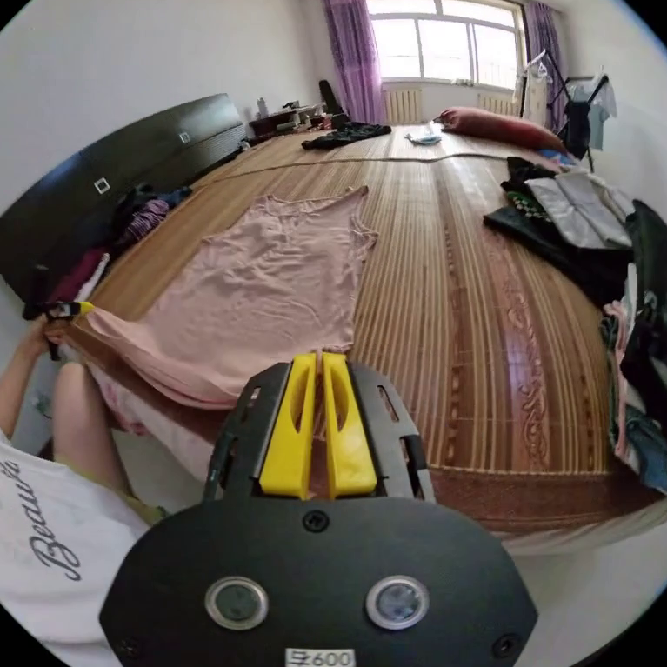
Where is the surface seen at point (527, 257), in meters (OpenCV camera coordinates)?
(0.410, -0.155, 0.410)

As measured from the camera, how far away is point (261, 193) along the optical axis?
2.913 feet

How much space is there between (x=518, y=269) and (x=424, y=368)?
11.47 inches

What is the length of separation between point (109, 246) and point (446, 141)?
1895mm

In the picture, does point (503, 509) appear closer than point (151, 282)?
Yes

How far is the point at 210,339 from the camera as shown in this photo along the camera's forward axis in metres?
0.453

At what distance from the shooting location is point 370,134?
126.9 cm

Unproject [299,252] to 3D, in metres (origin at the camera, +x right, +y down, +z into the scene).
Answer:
(-0.083, -0.201, 0.584)

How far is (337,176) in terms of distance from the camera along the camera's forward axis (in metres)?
0.853

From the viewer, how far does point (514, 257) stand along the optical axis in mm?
417

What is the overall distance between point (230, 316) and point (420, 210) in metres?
0.580

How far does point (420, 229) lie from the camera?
569 mm

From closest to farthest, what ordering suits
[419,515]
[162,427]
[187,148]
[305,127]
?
[419,515], [162,427], [187,148], [305,127]

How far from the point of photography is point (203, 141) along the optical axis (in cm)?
152.3

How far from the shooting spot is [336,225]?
25.09 inches

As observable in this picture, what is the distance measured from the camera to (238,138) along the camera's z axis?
1858 mm

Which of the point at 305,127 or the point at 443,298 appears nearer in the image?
the point at 443,298

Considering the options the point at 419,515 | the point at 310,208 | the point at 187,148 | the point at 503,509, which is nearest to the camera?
the point at 419,515

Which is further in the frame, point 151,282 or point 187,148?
point 187,148

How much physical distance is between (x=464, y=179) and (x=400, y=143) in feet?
2.230

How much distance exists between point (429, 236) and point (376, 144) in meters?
0.992

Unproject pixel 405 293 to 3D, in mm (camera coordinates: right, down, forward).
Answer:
(138, -76, 451)

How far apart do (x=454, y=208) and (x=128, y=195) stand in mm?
1552
